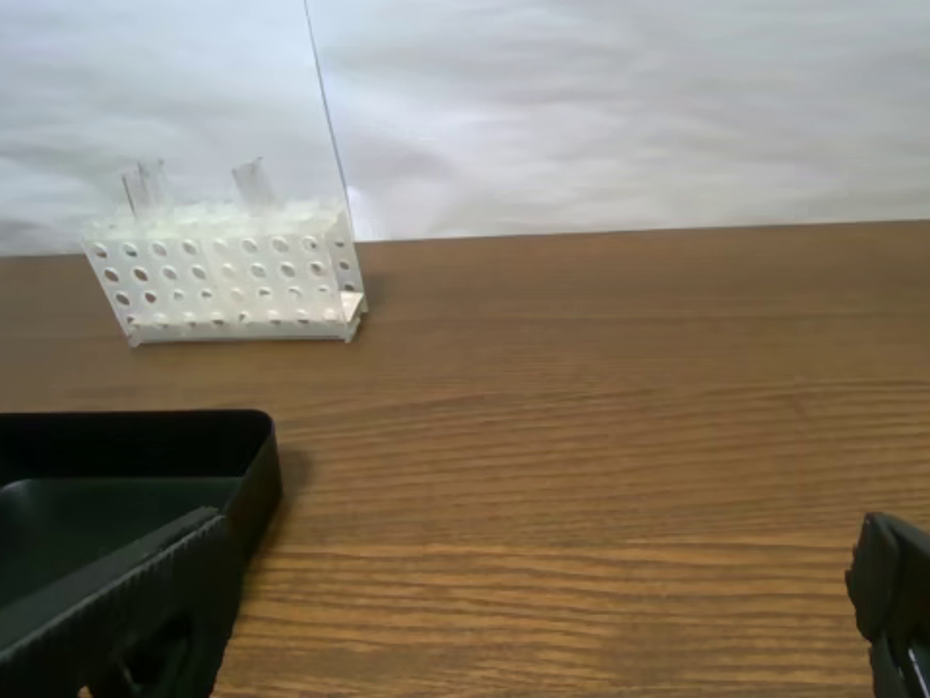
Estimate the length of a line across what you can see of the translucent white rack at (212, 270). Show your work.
True size ~ 18.9 cm
Edge pixels: (88, 256), (353, 249)
Apparent size = sqrt((353 - 88)**2 + (256 - 249)**2) = 265 px
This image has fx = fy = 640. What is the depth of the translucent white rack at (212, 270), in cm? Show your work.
Depth = focal length * true size / apparent size = 640 * 18.9 / 265 = 45.6 cm
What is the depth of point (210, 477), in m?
0.35
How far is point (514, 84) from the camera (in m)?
0.56
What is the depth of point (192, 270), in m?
0.46
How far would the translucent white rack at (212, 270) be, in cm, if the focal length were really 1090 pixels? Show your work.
Depth = focal length * true size / apparent size = 1090 * 18.9 / 265 = 77.7 cm
